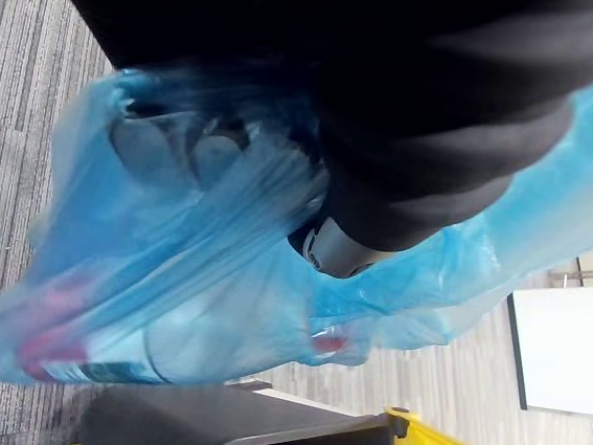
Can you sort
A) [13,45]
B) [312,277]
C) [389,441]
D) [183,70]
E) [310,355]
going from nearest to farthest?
[183,70] < [312,277] < [310,355] < [389,441] < [13,45]

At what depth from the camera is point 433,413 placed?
49.79 inches

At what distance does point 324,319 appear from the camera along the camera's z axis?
0.164 metres

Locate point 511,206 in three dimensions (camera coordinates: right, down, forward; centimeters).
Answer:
(10.8, -0.8, 15.9)

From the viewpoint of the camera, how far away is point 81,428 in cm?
51.3

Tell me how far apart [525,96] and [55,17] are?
818mm

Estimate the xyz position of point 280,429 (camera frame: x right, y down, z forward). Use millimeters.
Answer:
(-16, 221, 342)

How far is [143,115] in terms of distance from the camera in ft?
0.308

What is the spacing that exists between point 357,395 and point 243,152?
107.7 centimetres

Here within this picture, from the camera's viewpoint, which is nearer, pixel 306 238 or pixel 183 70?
pixel 183 70

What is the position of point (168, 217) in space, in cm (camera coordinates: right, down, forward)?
(-4.4, -0.2, 11.1)

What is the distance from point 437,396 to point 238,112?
1.547m

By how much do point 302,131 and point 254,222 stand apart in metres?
0.035

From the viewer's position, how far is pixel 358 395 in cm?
99.6

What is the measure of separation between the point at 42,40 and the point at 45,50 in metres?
0.021

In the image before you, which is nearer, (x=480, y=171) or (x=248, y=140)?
(x=480, y=171)

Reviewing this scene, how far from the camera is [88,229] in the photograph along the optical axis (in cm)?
12.2

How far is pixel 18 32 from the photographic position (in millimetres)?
550

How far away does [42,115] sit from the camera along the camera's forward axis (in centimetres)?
55.5

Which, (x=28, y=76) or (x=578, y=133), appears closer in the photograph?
(x=578, y=133)

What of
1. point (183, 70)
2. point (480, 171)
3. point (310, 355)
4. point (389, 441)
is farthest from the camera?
point (389, 441)

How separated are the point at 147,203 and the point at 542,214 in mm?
188

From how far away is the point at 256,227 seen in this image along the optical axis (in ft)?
0.358
